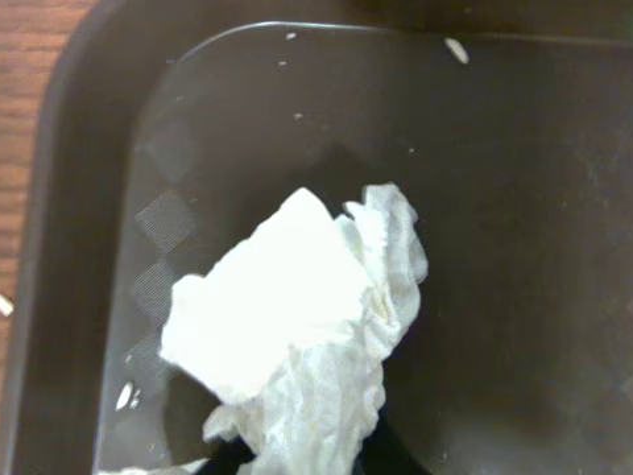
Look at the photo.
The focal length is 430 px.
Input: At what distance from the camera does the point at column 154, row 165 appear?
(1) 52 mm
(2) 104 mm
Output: 2
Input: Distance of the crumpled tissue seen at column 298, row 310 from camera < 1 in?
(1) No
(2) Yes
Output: 1
